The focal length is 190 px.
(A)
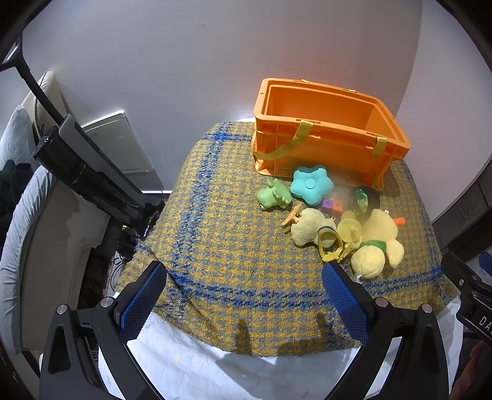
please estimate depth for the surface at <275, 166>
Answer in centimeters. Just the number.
35.8

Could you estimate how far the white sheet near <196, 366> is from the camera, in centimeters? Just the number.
18.7

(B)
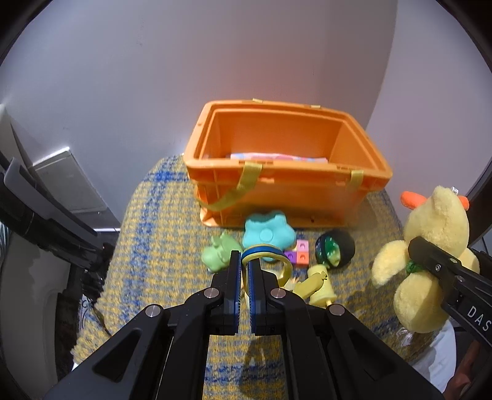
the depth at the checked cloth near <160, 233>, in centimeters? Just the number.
31.5

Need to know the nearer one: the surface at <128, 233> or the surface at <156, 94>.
surface at <128, 233>

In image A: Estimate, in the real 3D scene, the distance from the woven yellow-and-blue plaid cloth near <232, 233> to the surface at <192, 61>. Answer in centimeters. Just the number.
49.4

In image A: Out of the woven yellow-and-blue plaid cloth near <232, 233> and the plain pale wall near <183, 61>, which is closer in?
woven yellow-and-blue plaid cloth

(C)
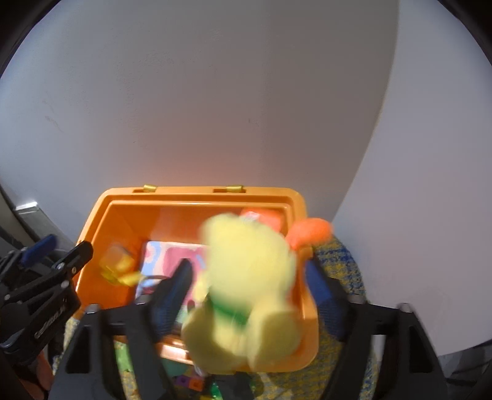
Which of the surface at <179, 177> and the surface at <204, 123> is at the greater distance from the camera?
surface at <179, 177>

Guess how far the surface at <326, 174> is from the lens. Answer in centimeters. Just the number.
32.8

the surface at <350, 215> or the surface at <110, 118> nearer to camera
surface at <110, 118>

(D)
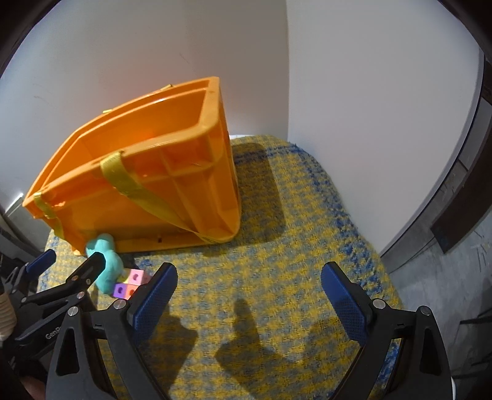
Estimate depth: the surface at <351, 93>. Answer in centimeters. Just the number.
17.2

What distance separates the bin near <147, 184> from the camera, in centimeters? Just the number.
13.6

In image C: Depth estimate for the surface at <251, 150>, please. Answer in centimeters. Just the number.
28.3

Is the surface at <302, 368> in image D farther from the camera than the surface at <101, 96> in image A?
nope

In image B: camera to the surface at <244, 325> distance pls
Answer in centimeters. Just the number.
22.3

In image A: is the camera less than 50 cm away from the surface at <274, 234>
yep

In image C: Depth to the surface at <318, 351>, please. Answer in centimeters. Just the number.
21.6

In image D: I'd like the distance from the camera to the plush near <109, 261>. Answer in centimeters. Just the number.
17.1

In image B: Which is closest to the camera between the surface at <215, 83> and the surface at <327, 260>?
surface at <327, 260>

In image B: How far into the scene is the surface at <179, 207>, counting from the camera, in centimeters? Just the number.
34.9

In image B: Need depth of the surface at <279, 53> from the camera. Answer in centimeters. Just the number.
28.7

